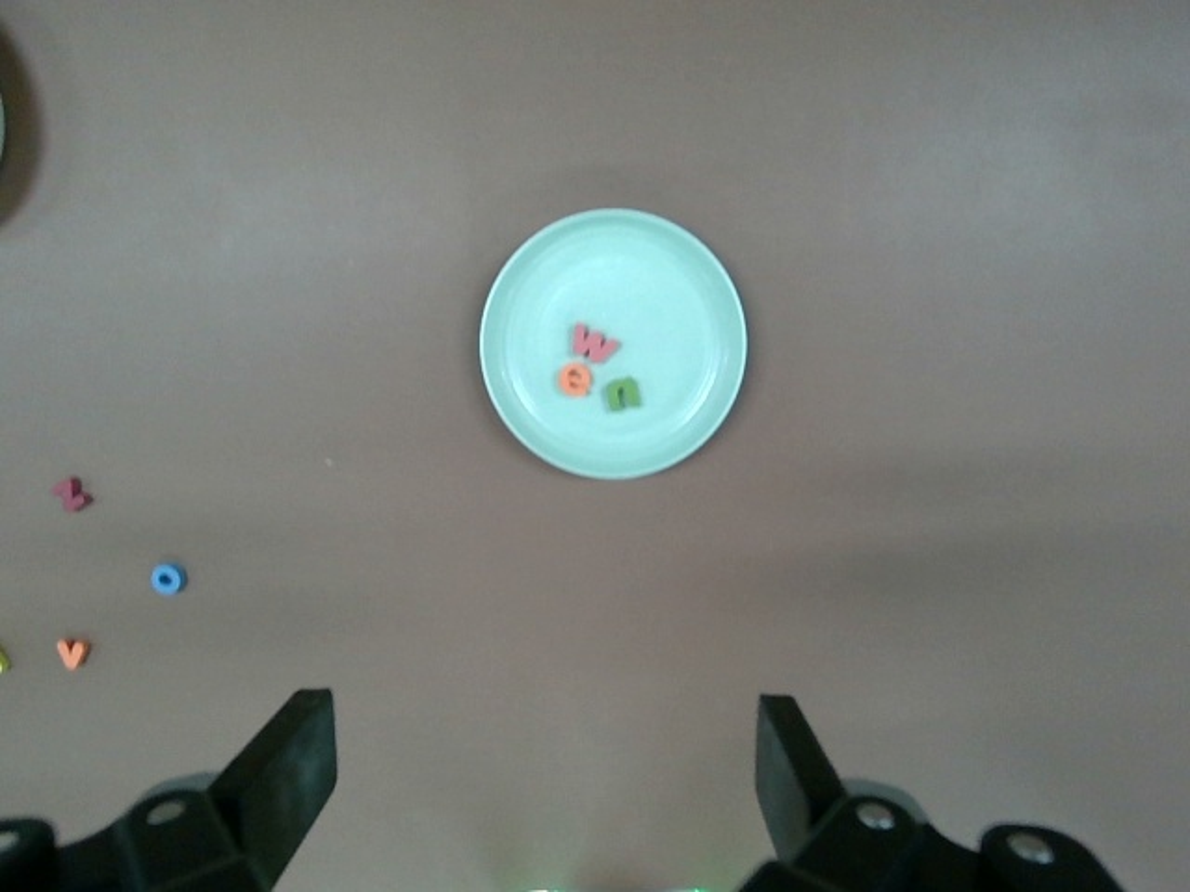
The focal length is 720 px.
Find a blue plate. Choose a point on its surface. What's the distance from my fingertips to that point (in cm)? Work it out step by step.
Where the fingertips would meet: at (552, 710), depth ≈ 16.4 cm
Blue plate: at (614, 335), depth ≈ 55.2 cm
Ahead = object depth − fingertip depth = 55.2 − 16.4 = 38.8 cm
Right of the fingertips ≈ 2.2 cm
Down from the fingertips ≈ -14.7 cm
Straight-line distance = √(ahead² + right² + down²) = √(38.8² + 2.2² + (-14.7)²) = 41.5 cm
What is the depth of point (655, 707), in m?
0.616
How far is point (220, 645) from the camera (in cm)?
61.7
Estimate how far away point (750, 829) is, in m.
0.636
